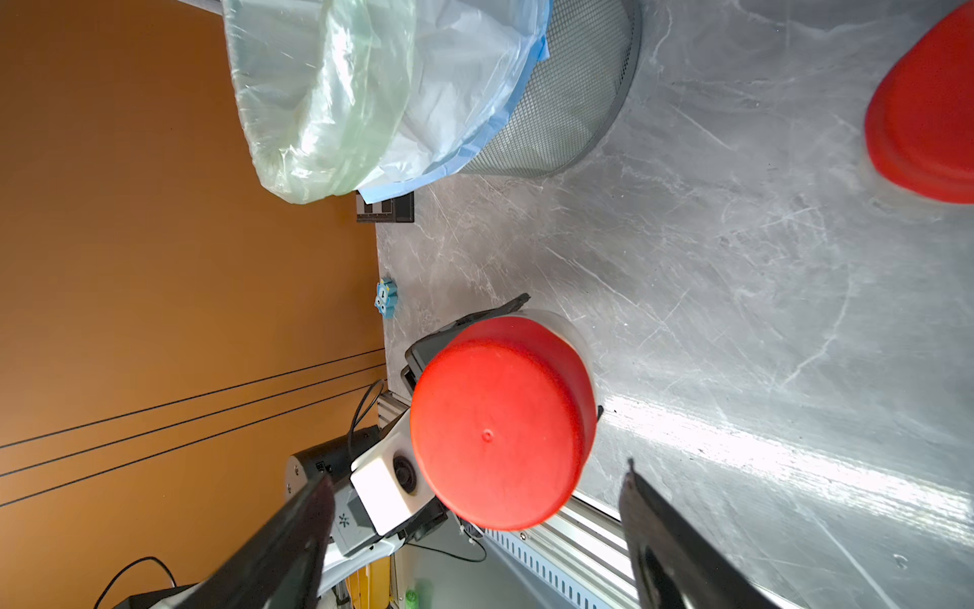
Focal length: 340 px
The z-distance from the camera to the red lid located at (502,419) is 4 inches.
